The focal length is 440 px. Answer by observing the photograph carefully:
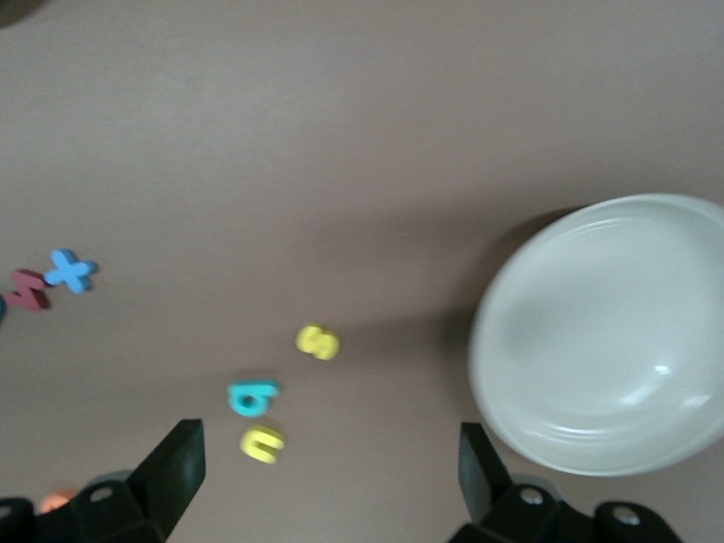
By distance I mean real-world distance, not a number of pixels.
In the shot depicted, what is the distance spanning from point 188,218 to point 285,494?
22.1 centimetres

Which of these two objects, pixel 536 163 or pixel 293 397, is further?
pixel 293 397

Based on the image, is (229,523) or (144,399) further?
(229,523)

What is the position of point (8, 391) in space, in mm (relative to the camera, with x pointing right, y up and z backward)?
(-256, -85, -312)

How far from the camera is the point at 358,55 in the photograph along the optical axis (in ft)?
0.85

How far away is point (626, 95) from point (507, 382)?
0.659ft

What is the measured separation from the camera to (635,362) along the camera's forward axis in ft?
1.02

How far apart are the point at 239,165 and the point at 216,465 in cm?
22.3

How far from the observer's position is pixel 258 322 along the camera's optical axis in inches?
11.90

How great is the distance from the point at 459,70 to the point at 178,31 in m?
0.17

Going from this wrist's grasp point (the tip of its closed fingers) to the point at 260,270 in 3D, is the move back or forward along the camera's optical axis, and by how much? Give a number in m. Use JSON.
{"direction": "forward", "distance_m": 0.129}

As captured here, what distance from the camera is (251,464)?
0.33 metres

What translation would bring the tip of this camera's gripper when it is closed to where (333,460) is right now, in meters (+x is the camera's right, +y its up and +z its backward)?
(-0.013, -0.083, -0.167)

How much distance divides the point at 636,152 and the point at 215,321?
299mm

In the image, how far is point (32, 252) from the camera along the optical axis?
287 millimetres

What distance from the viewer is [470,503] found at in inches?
5.25

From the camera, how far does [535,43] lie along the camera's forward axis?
0.853ft

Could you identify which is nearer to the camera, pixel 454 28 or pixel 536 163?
pixel 454 28

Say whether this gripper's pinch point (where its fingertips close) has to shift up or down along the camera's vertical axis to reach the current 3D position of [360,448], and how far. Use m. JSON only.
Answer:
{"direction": "down", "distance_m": 0.072}

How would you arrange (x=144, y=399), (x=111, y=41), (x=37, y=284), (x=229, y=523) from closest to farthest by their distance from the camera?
1. (x=111, y=41)
2. (x=37, y=284)
3. (x=144, y=399)
4. (x=229, y=523)

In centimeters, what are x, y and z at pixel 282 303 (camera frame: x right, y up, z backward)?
(-5.6, -2.1, -29.9)

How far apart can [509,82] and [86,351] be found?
1.097 ft

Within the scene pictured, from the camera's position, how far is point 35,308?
294 mm

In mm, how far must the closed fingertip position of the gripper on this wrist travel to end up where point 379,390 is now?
156

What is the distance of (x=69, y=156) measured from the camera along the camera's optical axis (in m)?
0.27

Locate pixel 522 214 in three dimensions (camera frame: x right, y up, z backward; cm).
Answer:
(10.3, 3.9, -28.6)

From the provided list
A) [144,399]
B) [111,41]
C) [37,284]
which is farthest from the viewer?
[144,399]
